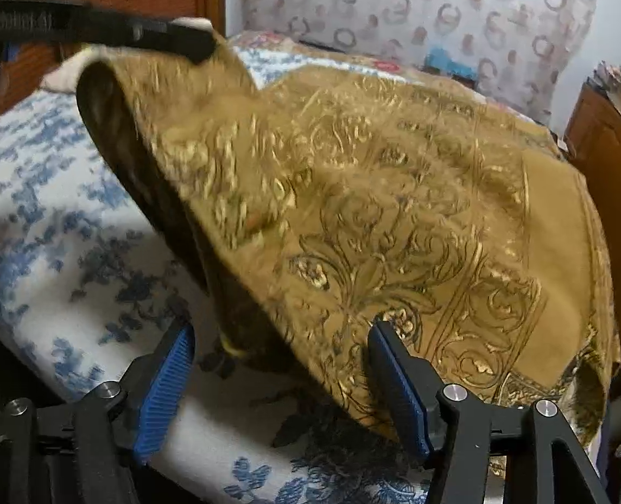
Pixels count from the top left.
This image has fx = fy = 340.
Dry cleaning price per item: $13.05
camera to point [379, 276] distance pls 0.140 m
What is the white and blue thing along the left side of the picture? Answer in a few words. A flower-patterned bed sheet
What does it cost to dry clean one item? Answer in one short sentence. Dry cleaning one item costs $13.05.
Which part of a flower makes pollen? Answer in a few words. The anther, on the stamen
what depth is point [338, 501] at 0.098 m
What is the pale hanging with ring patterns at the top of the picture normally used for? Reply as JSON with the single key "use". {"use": "covering a window"}
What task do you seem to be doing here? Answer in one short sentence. You seem to be folding or spreading out a gold patterned cloth on a bed.
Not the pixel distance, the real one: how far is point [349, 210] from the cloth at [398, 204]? 0.023 m
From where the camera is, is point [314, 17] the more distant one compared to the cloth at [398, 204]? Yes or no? Yes
